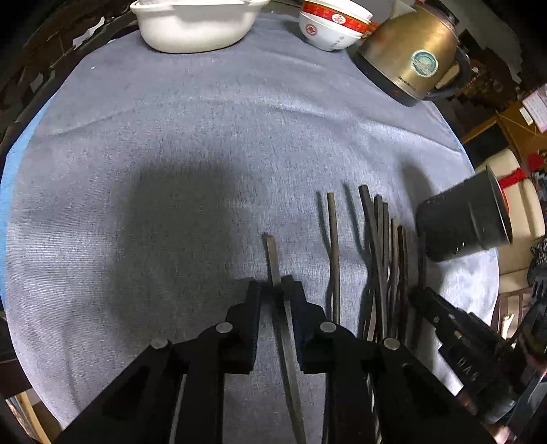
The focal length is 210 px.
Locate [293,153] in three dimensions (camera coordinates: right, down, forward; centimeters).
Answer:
(1.7, -6.7, 16.3)

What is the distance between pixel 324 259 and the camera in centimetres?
14.6

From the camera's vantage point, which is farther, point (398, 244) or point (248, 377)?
point (398, 244)

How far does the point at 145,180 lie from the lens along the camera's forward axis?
0.406 feet

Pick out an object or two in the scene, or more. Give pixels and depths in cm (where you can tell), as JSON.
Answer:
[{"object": "round table", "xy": [170, 136], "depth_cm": 13.7}, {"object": "brass kettle", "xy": [410, 51]}]

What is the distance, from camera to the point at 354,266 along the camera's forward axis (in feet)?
0.497

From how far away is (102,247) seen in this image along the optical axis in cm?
10.4

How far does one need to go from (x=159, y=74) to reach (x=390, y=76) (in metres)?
0.339

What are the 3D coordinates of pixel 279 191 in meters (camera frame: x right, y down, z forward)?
(0.004, -0.032, 0.150)

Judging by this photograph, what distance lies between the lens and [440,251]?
0.165m

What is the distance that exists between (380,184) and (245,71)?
0.622 ft

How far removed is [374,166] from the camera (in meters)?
0.189

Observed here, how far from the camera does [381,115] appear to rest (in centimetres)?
22.8

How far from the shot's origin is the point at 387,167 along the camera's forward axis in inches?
7.71

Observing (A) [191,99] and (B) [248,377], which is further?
(A) [191,99]

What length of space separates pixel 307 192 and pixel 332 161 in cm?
4.5

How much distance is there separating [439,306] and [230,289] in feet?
0.539

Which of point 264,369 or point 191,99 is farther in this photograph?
point 191,99
